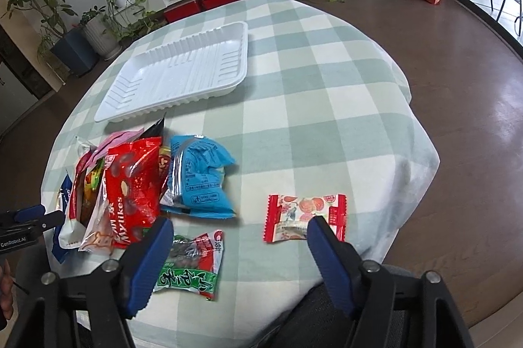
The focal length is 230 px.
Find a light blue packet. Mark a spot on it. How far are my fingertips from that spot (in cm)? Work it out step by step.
Where the fingertips would meet: at (240, 223), depth ≈ 12.9 cm
Light blue packet: at (202, 198), depth ≈ 19.0 cm
Forward = object depth − fingertip depth = 19.0 − 12.9 = 6.1 cm
Right of the fingertips ≈ -3.1 cm
Down from the fingertips ≈ -0.4 cm
Total distance = √(forward² + right² + down²) = √(6.1² + (-3.1)² + (-0.4)²) = 6.9 cm
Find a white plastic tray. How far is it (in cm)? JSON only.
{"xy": [200, 66], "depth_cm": 36.6}
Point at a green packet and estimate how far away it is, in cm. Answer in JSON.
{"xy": [192, 265], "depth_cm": 17.7}
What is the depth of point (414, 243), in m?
0.488
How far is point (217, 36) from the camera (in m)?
0.385
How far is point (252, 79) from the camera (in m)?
0.305
